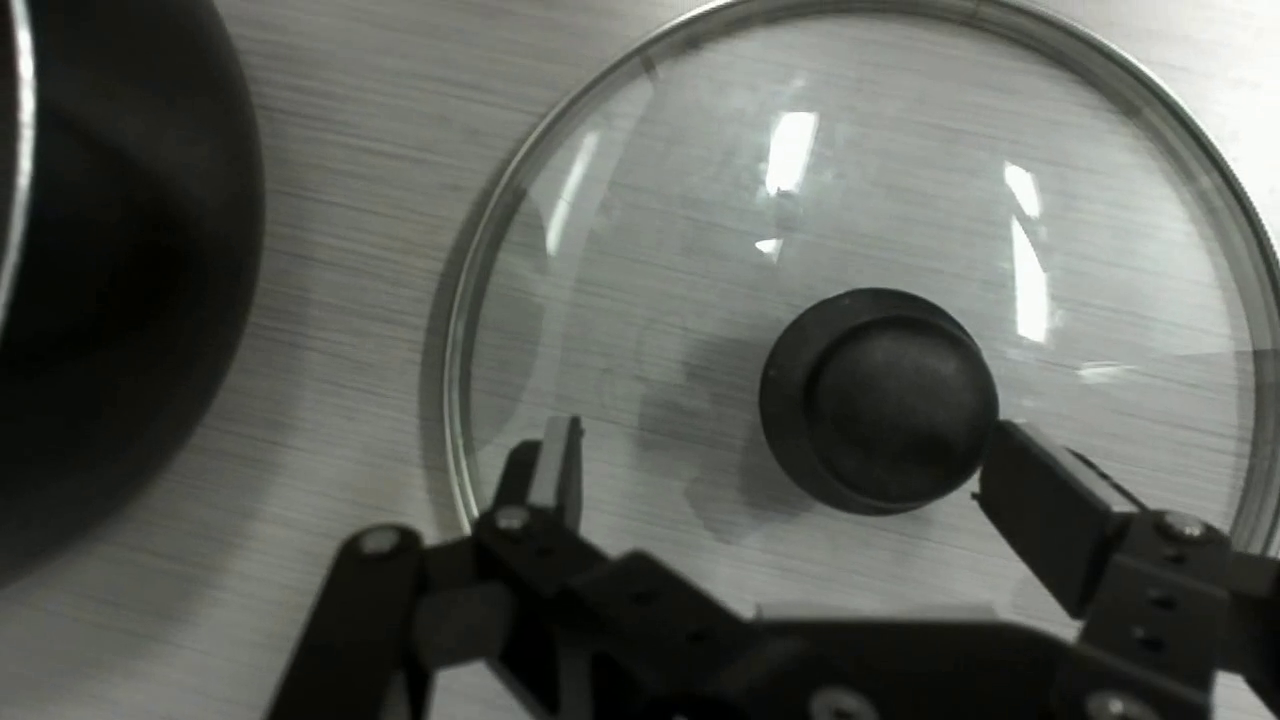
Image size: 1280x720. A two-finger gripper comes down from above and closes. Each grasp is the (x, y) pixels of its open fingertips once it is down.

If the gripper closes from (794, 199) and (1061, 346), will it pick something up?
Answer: No

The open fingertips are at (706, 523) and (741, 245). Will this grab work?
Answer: No

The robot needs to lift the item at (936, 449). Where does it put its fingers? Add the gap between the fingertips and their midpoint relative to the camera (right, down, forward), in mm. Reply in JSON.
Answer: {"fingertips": [[807, 533], [899, 254]], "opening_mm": 83, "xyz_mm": [59, 9, 208]}

